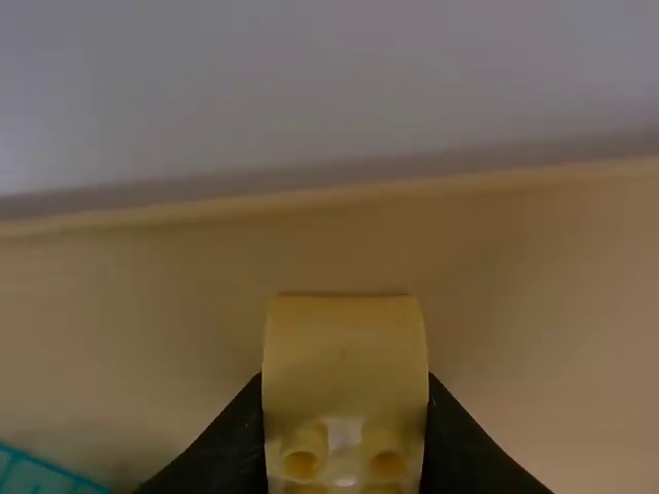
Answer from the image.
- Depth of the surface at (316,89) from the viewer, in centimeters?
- The surface at (316,89) sits about 7.5cm away.
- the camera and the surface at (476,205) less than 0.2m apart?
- yes
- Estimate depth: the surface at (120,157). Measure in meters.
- About 0.078m.
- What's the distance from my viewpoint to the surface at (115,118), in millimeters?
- About 75mm from the camera.
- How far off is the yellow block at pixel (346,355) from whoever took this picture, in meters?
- 0.077m or so.
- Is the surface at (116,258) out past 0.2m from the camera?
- no
